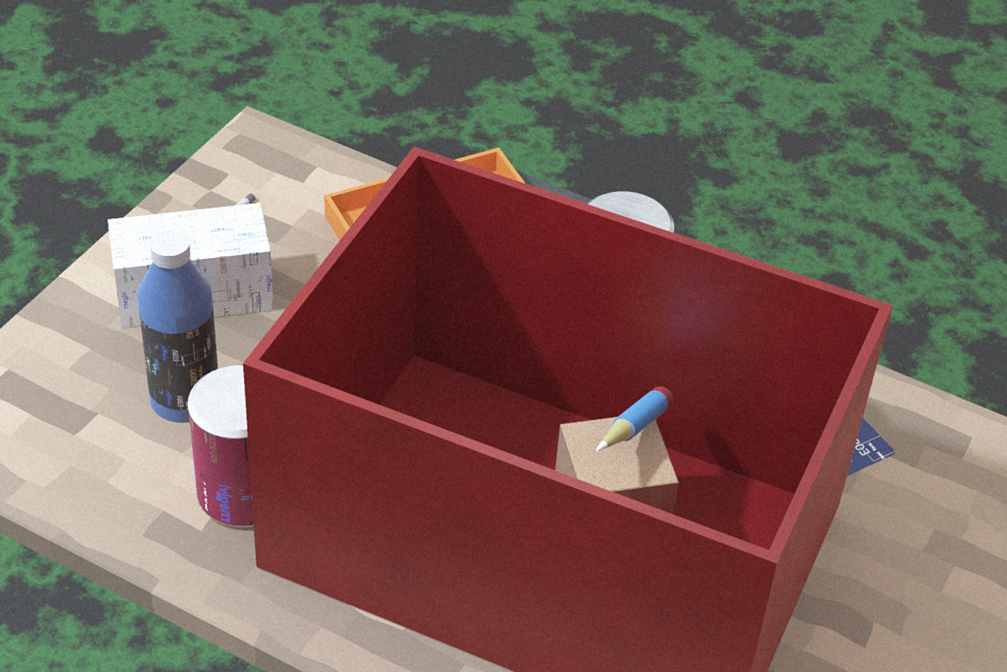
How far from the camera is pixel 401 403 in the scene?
5.119ft

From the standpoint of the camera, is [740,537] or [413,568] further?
[740,537]

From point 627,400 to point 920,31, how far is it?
1810mm

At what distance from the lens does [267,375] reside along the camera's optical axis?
50.37 inches

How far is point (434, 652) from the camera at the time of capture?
1.39 m

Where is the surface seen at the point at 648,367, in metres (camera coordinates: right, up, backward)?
(0.114, -0.025, -1.490)

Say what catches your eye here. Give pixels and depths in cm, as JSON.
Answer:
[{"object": "marker", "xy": [638, 417], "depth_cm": 141.5}, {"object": "bottle", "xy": [175, 325], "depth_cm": 146.2}]

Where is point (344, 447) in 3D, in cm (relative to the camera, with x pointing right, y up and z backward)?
(-10.8, -7.6, -129.4)

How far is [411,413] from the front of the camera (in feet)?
5.09

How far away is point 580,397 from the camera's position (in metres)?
1.55

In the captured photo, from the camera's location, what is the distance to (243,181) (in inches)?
69.07

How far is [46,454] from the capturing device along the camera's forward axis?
4.948ft

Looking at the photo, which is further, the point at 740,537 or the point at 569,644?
the point at 740,537

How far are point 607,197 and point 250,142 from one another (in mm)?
349

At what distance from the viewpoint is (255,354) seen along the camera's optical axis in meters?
1.29

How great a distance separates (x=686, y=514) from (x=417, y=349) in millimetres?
270

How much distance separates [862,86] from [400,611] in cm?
185.9

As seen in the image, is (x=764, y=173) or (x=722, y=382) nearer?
(x=722, y=382)
